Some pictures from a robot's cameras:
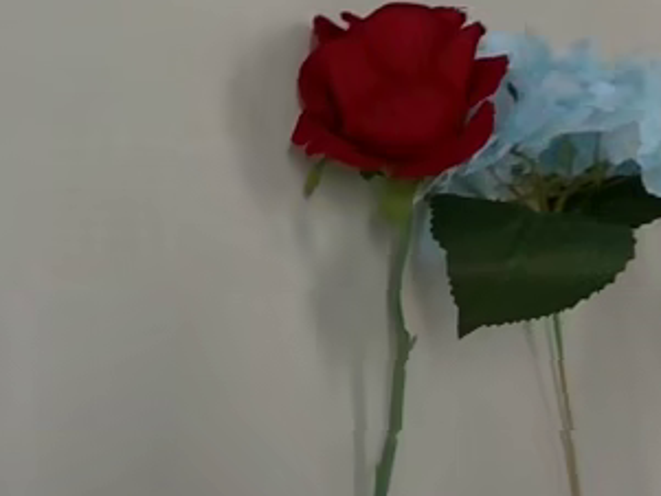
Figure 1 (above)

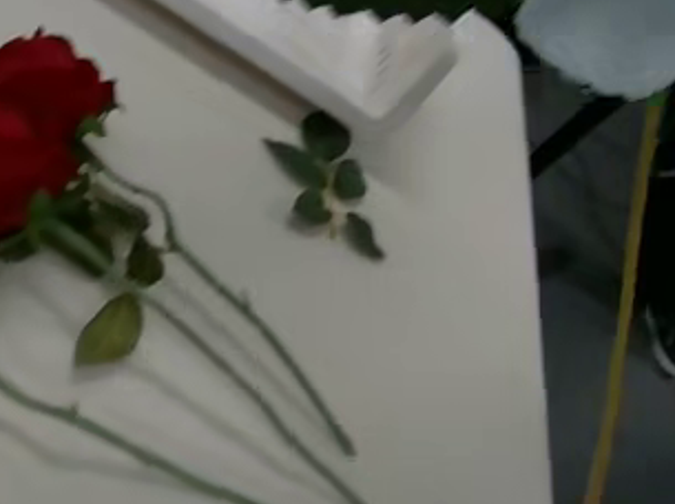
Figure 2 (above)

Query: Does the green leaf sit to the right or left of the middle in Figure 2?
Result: left
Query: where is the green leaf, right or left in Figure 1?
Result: right
